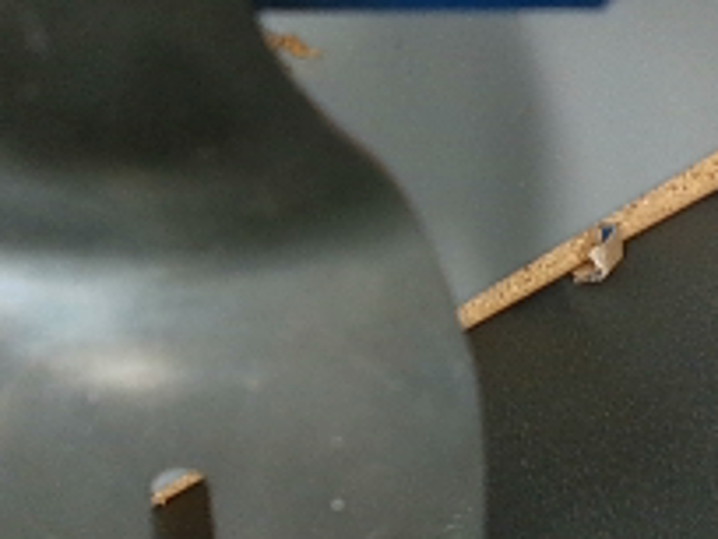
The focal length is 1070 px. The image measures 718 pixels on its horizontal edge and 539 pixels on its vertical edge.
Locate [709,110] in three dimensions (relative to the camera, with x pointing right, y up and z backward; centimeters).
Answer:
(4.1, 1.8, -12.6)

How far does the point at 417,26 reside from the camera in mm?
117

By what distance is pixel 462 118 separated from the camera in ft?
0.404

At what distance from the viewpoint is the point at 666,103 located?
4.92 inches

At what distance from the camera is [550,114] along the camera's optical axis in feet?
0.407

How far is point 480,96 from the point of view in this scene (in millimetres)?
122

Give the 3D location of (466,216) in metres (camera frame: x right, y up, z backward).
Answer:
(0.013, 0.006, -0.129)

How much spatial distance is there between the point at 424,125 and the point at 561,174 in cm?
1.8

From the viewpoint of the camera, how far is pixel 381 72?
0.391 ft

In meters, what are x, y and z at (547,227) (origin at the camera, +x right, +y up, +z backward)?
(0.023, 0.005, -0.131)

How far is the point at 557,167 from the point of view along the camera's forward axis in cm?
12.7

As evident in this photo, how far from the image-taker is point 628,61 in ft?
0.400

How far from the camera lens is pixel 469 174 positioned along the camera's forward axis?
0.416 ft
